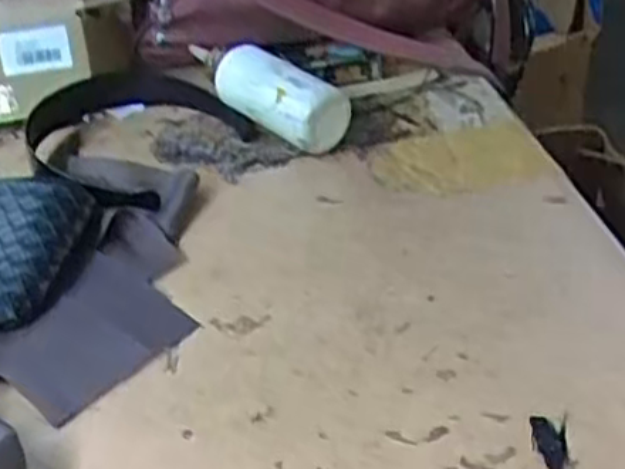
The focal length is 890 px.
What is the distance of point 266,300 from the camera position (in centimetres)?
47.4

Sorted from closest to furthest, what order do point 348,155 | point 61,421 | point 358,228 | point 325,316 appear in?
1. point 61,421
2. point 325,316
3. point 358,228
4. point 348,155

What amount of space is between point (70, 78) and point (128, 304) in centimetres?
21.1

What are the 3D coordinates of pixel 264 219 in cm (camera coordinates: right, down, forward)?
(-2.8, -0.9, 53.2)

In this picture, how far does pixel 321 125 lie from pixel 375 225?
0.08m

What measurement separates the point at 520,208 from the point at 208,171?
0.20 m

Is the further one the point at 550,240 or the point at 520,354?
the point at 550,240

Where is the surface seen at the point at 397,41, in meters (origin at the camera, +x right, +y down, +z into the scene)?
(0.058, -0.132, 0.613)

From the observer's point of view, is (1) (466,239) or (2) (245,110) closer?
(1) (466,239)

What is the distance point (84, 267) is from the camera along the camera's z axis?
1.629 ft

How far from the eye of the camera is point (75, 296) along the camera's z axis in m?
0.48

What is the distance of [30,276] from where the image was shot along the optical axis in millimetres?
473

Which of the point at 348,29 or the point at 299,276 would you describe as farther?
the point at 348,29

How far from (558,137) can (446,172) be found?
2.498ft

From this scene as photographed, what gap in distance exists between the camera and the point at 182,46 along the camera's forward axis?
63.7cm

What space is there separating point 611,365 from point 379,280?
125mm

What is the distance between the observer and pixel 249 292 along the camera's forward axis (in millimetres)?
480

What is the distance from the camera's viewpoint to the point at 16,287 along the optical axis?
0.47m

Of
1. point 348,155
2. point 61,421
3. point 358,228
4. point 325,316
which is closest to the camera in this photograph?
point 61,421

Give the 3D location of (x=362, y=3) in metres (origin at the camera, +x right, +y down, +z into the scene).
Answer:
(0.036, -0.164, 0.633)

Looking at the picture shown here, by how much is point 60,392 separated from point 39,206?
0.13 m

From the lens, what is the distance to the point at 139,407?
1.384 feet

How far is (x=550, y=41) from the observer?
4.815ft
